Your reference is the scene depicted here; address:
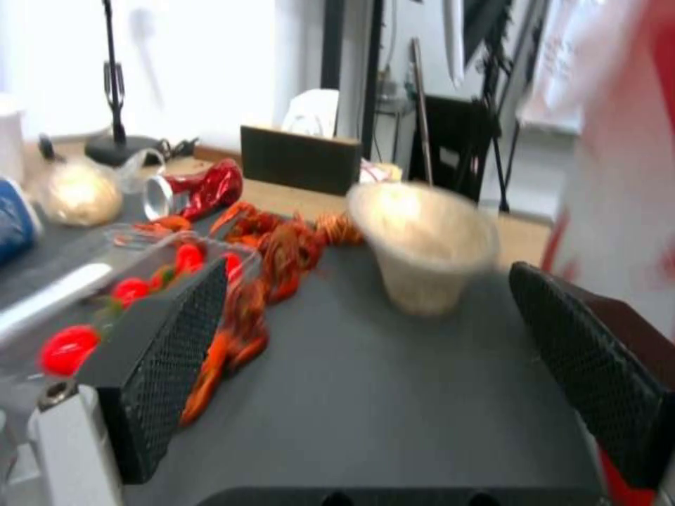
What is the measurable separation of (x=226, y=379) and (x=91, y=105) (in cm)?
99.1

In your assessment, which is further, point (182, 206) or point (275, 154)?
point (275, 154)

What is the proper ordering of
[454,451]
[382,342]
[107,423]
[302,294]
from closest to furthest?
[107,423] < [454,451] < [382,342] < [302,294]

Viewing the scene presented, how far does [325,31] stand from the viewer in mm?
830

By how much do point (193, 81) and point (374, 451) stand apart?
2.674 feet

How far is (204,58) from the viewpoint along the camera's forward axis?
77.4cm

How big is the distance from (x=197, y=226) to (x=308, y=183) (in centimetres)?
25.7

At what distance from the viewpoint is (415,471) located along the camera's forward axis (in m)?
0.206

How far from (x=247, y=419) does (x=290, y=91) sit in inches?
28.10

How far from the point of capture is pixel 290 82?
32.44 inches

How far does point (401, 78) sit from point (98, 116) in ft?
6.709

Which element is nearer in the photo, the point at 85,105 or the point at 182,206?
the point at 182,206

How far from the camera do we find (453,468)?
0.209 meters

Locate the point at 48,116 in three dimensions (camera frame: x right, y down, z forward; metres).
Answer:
(-0.867, -0.300, 1.003)

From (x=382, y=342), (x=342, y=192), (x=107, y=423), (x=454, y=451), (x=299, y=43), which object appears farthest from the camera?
(x=299, y=43)

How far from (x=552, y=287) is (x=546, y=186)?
9.092 feet

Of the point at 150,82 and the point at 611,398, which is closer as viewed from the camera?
the point at 611,398

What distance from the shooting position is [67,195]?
0.437 meters

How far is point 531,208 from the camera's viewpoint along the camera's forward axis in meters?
2.511

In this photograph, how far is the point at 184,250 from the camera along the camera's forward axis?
33.9cm

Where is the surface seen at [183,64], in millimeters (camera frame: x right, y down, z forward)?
(-373, -337, 814)

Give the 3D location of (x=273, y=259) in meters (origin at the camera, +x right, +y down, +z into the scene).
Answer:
(-0.070, 0.007, 0.363)

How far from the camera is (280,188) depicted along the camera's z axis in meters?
0.689
